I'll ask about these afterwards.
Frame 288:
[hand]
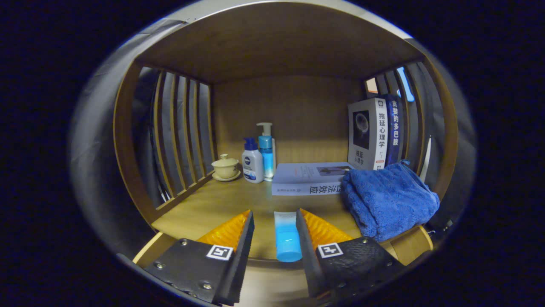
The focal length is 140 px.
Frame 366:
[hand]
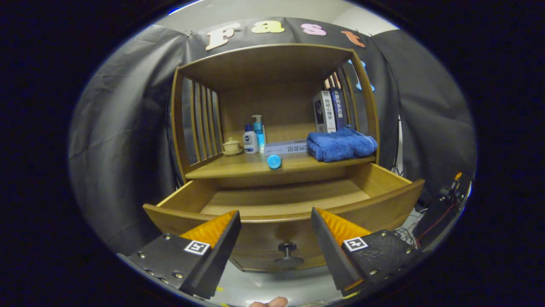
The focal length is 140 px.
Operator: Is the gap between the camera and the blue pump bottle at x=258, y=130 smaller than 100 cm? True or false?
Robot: True.
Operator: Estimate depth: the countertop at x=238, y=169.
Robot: Around 35.5 cm.
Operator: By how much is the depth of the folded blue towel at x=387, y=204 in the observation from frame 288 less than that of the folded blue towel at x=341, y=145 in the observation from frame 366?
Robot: 16.7 cm.
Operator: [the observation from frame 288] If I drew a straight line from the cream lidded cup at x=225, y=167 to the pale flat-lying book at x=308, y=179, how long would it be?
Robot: Around 23.1 cm.
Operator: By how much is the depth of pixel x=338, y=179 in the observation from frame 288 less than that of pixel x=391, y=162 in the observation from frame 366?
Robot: 53.2 cm.
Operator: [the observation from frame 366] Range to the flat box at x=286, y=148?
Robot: Around 50.9 cm.
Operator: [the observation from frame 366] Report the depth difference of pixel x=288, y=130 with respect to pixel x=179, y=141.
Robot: Around 32.8 cm.
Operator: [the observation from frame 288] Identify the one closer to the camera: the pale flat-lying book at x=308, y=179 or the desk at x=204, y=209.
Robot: The desk.
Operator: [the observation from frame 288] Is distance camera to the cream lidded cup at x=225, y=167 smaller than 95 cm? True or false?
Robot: True.
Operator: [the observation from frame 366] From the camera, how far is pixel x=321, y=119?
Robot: Around 56.3 cm.
